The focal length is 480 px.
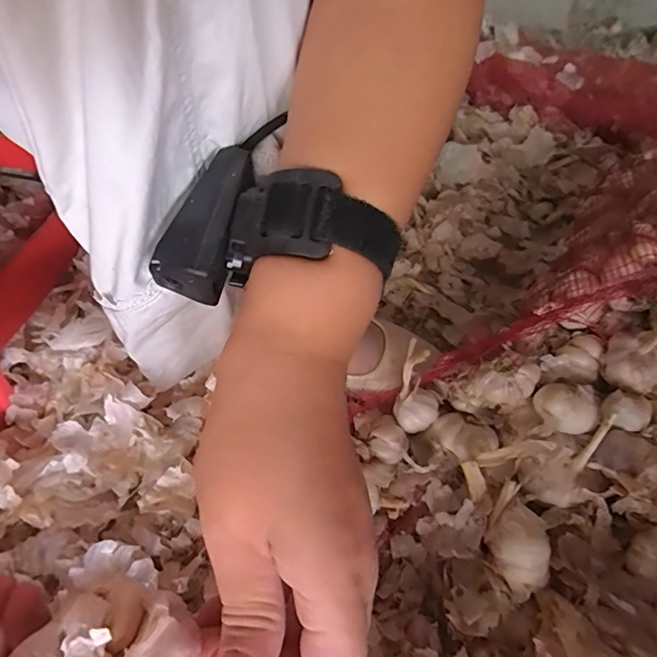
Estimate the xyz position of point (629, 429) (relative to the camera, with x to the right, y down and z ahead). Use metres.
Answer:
(0.211, 0.071, 0.334)

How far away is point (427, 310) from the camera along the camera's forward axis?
0.535 m

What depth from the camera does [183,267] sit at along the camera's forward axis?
202mm

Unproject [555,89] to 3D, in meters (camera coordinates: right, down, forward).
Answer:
(0.319, -0.336, 0.669)

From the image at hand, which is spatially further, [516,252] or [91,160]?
[516,252]

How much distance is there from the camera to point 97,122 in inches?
6.70

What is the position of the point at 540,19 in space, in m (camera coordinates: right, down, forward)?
(0.416, -0.607, 0.935)

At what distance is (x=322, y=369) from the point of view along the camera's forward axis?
17.6cm

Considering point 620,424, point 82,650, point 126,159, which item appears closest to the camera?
point 82,650

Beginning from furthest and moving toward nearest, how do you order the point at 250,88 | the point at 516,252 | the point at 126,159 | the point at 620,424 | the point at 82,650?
the point at 516,252 > the point at 620,424 > the point at 250,88 > the point at 126,159 > the point at 82,650

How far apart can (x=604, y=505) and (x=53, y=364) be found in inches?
18.06

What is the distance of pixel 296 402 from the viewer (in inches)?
6.51

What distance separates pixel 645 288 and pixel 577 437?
0.118 m

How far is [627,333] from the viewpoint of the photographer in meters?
0.367

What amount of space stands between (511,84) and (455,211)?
0.898 feet

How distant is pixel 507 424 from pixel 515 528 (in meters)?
0.092

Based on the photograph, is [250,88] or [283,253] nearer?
[283,253]

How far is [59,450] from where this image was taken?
0.392 metres

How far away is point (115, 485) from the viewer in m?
0.374

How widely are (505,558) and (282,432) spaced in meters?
0.236

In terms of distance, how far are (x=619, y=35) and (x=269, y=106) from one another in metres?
1.030

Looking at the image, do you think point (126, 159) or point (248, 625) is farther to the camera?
point (126, 159)

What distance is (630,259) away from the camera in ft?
1.151
